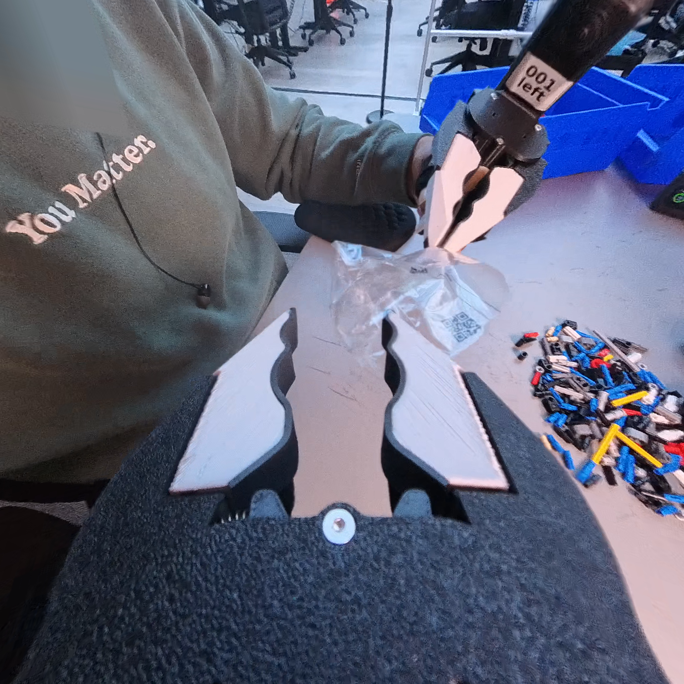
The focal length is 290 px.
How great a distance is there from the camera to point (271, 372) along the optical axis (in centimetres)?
9.4

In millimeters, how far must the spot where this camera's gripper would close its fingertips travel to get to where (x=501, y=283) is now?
109

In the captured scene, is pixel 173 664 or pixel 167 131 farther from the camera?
pixel 167 131

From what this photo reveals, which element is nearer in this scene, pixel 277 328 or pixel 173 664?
pixel 173 664

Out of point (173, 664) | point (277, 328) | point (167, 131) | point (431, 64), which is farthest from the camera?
point (431, 64)

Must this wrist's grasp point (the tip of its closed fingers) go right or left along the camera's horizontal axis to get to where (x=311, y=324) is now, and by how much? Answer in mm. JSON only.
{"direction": "left", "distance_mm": 36}

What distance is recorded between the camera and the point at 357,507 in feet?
0.777

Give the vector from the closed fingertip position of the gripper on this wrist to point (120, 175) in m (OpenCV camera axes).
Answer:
(-0.170, -0.113, 0.067)

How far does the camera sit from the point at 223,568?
0.046 metres

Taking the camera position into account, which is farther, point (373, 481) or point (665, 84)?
point (665, 84)

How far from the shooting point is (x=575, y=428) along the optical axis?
26.0 cm

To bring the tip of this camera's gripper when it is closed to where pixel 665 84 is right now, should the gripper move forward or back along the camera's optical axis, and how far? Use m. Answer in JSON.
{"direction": "forward", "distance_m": 0.363}

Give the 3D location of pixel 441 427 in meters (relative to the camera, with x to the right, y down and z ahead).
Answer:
(0.026, 0.022, 0.075)

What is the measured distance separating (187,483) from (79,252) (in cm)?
22.0

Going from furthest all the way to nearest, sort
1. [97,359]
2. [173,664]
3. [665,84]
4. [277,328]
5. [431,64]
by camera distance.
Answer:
[431,64] → [665,84] → [97,359] → [277,328] → [173,664]

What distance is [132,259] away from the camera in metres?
0.229

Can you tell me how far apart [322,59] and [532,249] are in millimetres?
4177

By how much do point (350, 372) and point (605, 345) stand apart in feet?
0.916

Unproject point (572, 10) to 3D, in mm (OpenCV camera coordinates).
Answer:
(136, -195, 169)

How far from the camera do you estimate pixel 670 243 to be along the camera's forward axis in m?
0.401

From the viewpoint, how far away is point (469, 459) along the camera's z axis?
68mm

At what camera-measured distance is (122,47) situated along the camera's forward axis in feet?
0.747

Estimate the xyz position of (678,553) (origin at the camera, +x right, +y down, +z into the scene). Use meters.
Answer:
(0.251, 0.158, 0.214)

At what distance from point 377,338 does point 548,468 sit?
12.1 centimetres

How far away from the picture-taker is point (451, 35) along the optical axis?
72.38 inches

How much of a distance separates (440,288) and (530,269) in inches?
11.69

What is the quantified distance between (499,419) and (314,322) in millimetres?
280
